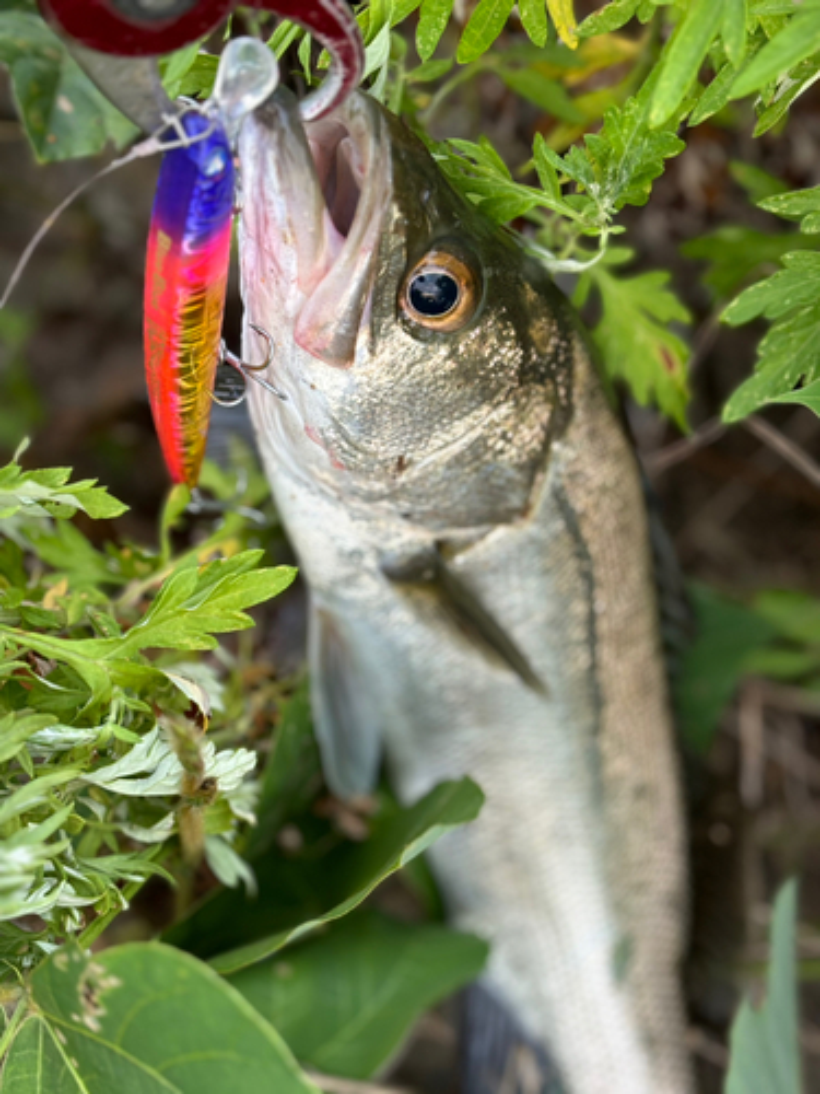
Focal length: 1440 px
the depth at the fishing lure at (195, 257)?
0.322 m.
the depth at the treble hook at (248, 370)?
0.360 m.
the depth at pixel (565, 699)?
0.503 m.
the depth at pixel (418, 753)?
0.532 m.
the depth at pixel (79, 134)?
0.412 m.
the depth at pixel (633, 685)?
0.519 m.
